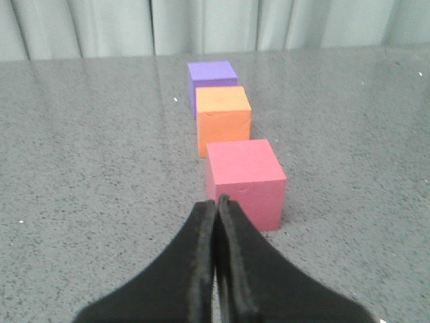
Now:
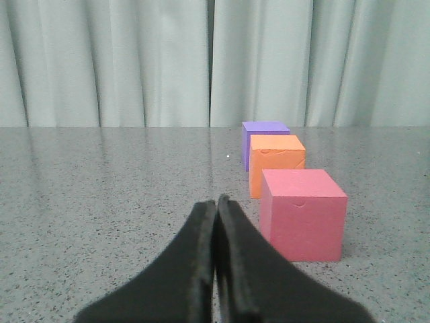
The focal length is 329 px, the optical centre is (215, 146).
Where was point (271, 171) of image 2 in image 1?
[215, 147]
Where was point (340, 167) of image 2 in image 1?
[287, 108]
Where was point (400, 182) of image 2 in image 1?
[341, 125]
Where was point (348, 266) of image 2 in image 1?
[286, 233]
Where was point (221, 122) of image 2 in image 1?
[167, 49]
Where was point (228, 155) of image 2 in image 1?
[175, 98]
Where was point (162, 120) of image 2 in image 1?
[100, 48]
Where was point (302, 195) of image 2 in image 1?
[245, 182]
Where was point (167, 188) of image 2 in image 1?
[112, 150]
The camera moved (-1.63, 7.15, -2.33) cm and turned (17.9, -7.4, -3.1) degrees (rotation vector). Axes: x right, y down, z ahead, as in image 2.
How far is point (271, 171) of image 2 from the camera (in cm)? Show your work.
In image 1: (215, 147)
Lens distortion: small
Corrected for the turn = (215, 147) rotated by (-17.9, 7.4, 3.1) degrees = (256, 255)
Parallax in y = 255 - 171 = 84 px
Pixels from centre = 255 - 146 = 109 px
Depth = (focal length * move down - pixels from centre * move ahead) / parallax = (329 * 7.15 - 109 * (-2.33)) / 84 = (2352.35 - (-253.97)) / 84 = 2606.32 / 84 = 31.0 cm
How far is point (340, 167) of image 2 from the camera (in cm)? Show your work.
In image 1: (287, 108)
Lens distortion: small
Corrected for the turn = (287, 108) rotated by (-17.9, 7.4, 3.1) degrees = (334, 218)
Parallax in y = 218 - 167 = 51 px
Pixels from centre = 218 - 146 = 72 px
Depth = (focal length * move down - pixels from centre * move ahead) / parallax = (329 * 7.15 - 72 * (-2.33)) / 51 = (2352.35 - (-167.76)) / 51 = 2520.11 / 51 = 49.4 cm
